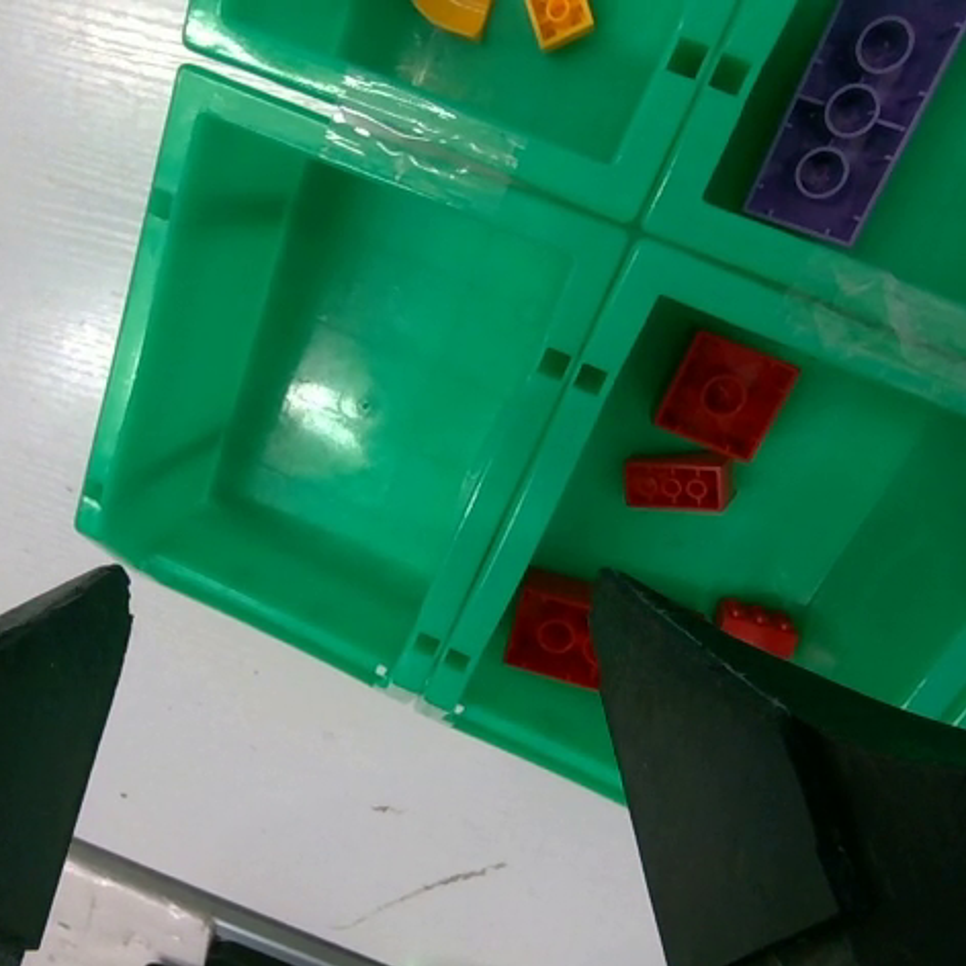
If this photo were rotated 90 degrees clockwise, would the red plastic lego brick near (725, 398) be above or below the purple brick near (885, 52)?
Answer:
Above.
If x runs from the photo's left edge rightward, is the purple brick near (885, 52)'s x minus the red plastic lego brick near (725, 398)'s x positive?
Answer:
Yes.
